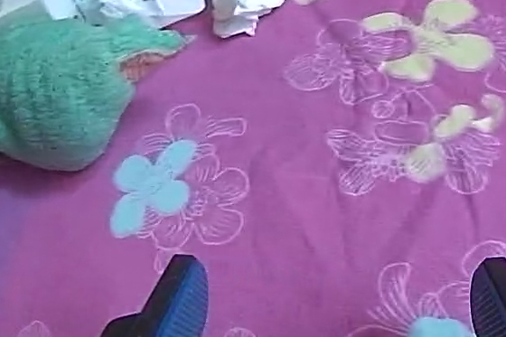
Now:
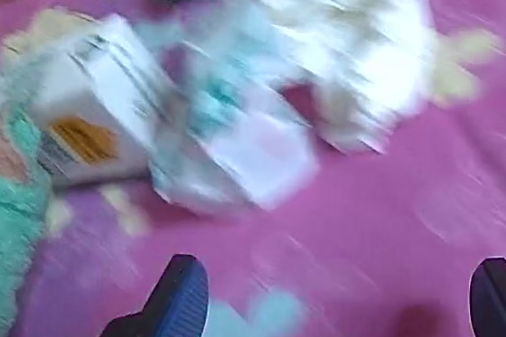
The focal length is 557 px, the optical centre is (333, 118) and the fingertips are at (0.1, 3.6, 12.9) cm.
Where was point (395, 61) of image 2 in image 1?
out of view
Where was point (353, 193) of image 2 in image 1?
[235, 65]
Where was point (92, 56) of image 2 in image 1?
out of view
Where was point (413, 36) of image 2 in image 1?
out of view
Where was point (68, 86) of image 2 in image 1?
[22, 1]
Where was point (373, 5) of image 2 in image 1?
out of view
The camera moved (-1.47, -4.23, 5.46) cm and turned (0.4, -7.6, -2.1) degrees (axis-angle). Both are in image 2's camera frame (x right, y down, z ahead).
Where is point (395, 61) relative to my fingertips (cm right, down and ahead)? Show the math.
Match in image 1: out of view, so can't triangulate
Estimated depth: about 17.3 cm
Right of the camera = (x - centre x) * depth / focal length = (395 - 333) * 17.3 / 557 = 1.9 cm
Down from the camera = (y - centre y) * depth / focal length = (61 - 118) * 17.3 / 557 = -1.8 cm
Offset = (right, down, depth) - fingertips = (1.9, -1.8, 17.3) - (0.1, 3.6, 12.9) = (1.8, -5.4, 4.4) cm
Between the fingers? no
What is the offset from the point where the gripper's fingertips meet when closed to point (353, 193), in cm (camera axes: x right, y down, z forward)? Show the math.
Match in image 1: (235, 65)
Lens distortion: small
Without the rotation = (235, 65) rotated by (-0.4, 7.6, 2.1) degrees = (312, 67)
Shift in y = 67 - 193 = -126 px
Pixels from centre = 67 - 118 = -51 px
Depth = (focal length * move down - pixels from centre * move ahead) / shift = (557 * (-4.23) - (-51) * 5.46) / (-126) = (-2356.11 - (-278.46)) / (-126) = -2077.65 / (-126) = 16.5 cm
Right of the camera = (x - centre x) * depth / focal length = (353 - 333) * 16.5 / 557 = 0.6 cm
Down from the camera = (y - centre y) * depth / focal length = (193 - 118) * 16.5 / 557 = 2.2 cm
Offset = (right, down, depth) - fingertips = (0.6, 2.2, 16.5) - (0.1, 3.6, 12.9) = (0.5, -1.4, 3.6) cm
Between the fingers? no
